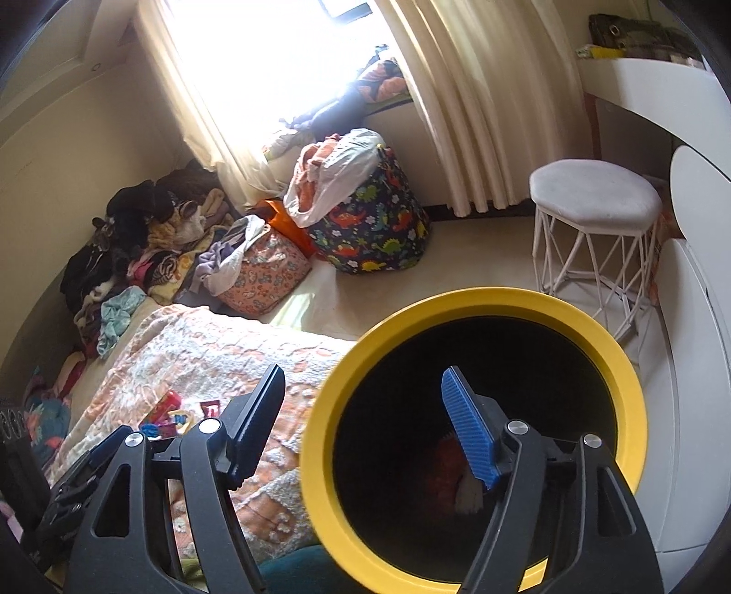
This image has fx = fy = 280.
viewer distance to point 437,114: 85.7cm.
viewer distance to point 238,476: 6.5cm.
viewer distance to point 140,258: 131.0cm.
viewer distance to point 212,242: 158.6cm.
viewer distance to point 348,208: 102.9cm.
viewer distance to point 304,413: 27.5cm.
